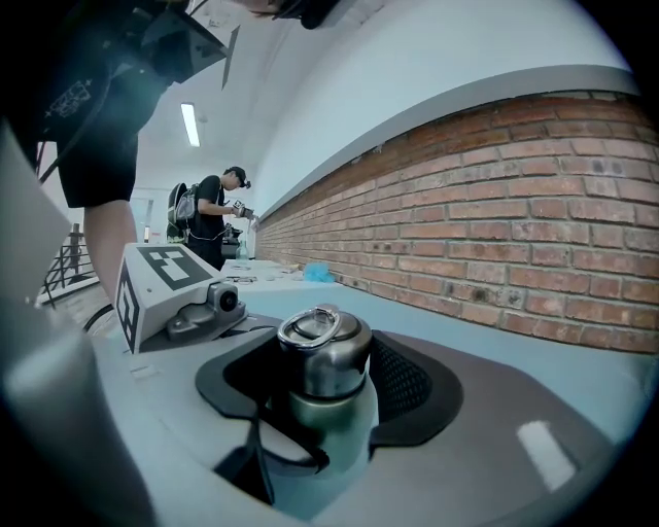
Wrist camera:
nearer the camera, pixel (382, 155) or pixel (451, 187):
Pixel (451, 187).
3D distance between pixel (270, 121) and pixel (317, 231):
249.4 cm.
relative depth pixel (270, 121) wrt pixel (462, 329):
167.6 cm.
pixel (330, 399) camera range:
7.0 cm.
further back: pixel (266, 188) or pixel (317, 231):
Pixel (266, 188).
